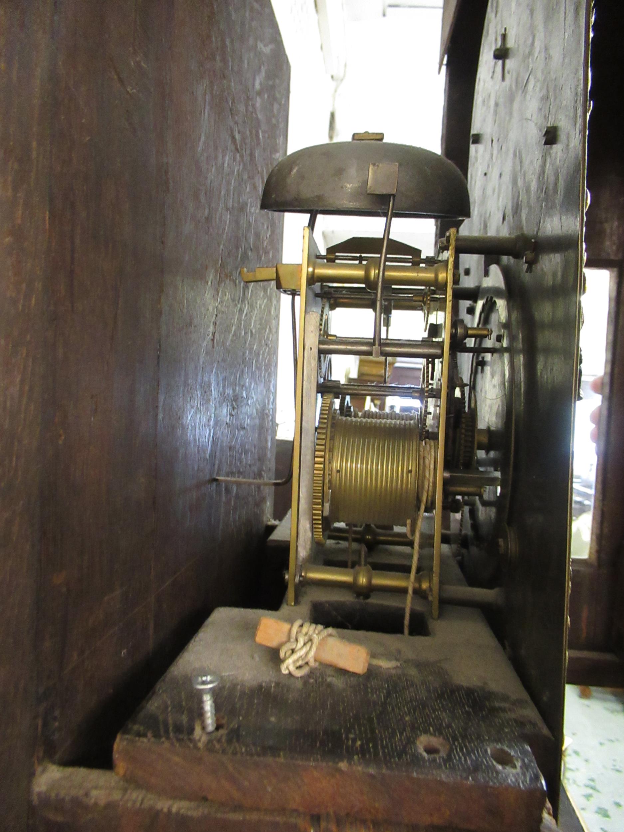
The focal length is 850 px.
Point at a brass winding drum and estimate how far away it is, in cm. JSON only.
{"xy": [366, 468], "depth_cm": 37.0}
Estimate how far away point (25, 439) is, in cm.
24.5
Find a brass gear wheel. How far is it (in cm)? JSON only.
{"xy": [320, 468], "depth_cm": 36.6}
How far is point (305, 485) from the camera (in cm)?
36.6
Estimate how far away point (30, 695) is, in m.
0.254
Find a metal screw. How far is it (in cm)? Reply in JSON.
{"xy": [207, 698], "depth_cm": 27.0}
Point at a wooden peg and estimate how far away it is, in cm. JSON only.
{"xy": [323, 650], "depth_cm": 30.5}
